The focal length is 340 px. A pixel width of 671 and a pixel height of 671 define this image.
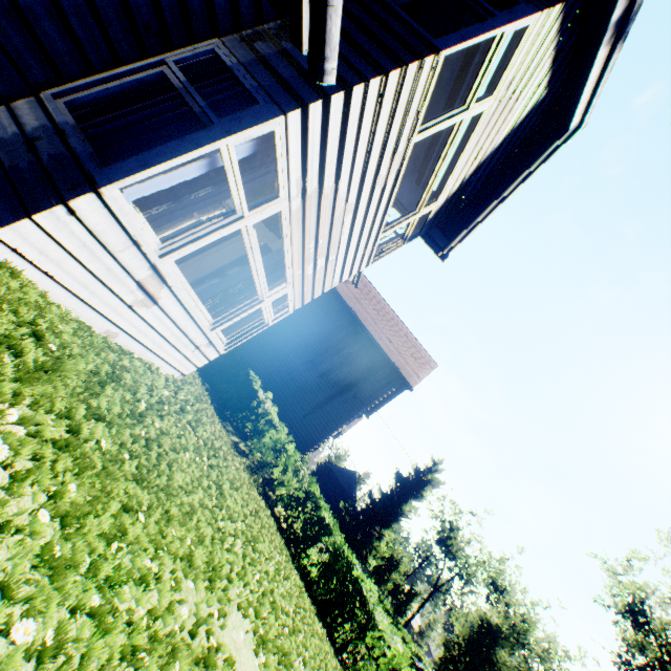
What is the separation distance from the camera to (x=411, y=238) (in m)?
7.56

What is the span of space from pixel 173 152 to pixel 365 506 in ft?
125

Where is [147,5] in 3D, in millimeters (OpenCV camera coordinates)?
(-1517, -2659, 2705)

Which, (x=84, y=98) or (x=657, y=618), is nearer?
(x=84, y=98)

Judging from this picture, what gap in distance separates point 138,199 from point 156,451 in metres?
2.60

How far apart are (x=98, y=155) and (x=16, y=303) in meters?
1.47

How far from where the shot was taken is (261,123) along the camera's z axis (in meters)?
2.86

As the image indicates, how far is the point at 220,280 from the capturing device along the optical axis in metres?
6.44

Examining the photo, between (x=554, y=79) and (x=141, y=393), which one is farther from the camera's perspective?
(x=554, y=79)

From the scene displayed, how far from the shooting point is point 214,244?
23.7ft

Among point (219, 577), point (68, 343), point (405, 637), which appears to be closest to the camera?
point (68, 343)

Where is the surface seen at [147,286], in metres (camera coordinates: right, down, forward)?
(-2.04, -0.53, 3.63)

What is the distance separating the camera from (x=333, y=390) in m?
15.2

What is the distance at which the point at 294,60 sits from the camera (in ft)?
10.5

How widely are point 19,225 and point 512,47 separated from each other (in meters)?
5.65

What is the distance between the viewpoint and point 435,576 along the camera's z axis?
196ft

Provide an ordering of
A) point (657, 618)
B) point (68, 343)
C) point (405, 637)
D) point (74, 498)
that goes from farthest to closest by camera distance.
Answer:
point (405, 637)
point (657, 618)
point (68, 343)
point (74, 498)

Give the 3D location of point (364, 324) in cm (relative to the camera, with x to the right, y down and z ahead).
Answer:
(140, -53, 1625)

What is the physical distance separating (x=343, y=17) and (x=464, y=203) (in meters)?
5.17

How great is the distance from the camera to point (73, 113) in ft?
10.2

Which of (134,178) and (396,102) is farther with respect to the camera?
(396,102)

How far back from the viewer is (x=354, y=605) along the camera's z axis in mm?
9234

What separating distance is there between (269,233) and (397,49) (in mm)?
4707
